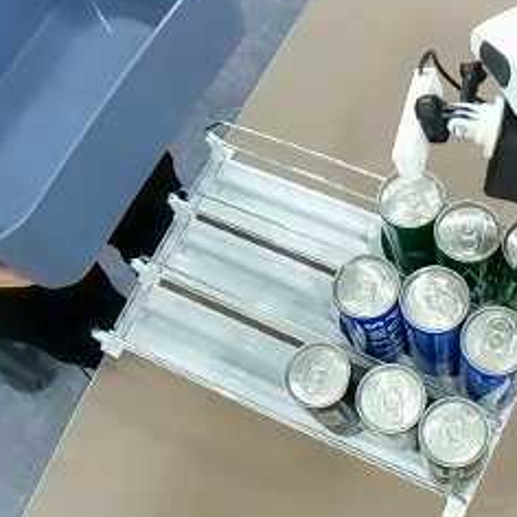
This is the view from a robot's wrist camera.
**Question:** Considering the gripper fingers open to 0.02 m, is the blue can at (432, 292) too wide to fit between them? Return JSON.
**Answer:** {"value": true}

**Question:** Assuming the camera doesn't move, which way should the blue can at (432, 292) be pushed sideways so it sits in the horizontal centre of the image? Return JSON.
**Answer:** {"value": "left"}

**Question:** The spot occupied by the blue can at (432, 292) is where the green can at (467, 226) needs to end up; what move in the camera's left/right, up/down and forward/back directions gets it there? Give it in m. Positive means left and up and forward. Return JSON.
**Answer:** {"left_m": 0.029, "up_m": -0.051, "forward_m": -0.011}

